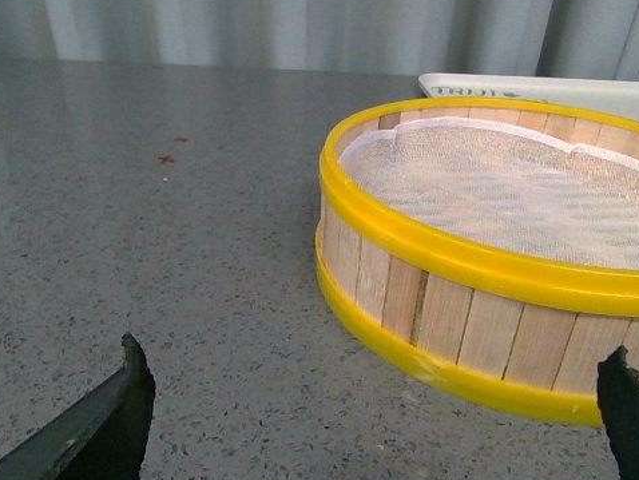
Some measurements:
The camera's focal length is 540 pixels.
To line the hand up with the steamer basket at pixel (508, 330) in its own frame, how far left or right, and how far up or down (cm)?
right 5.8 / down 4.7
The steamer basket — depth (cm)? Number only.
19.1
